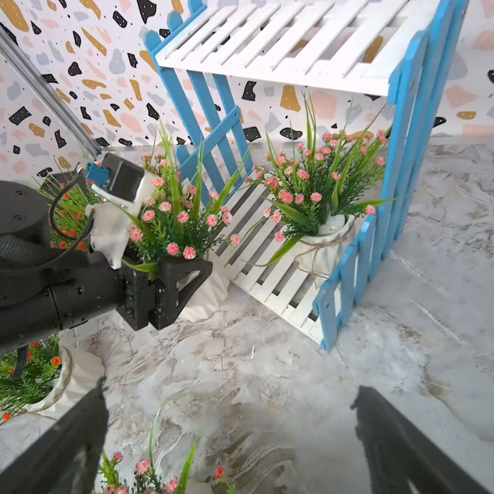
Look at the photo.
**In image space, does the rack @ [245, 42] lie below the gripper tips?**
No.

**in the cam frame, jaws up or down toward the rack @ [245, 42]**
Up.

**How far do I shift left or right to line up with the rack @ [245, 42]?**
1.0cm right.

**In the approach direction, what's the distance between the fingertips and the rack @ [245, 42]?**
Around 27.5cm.

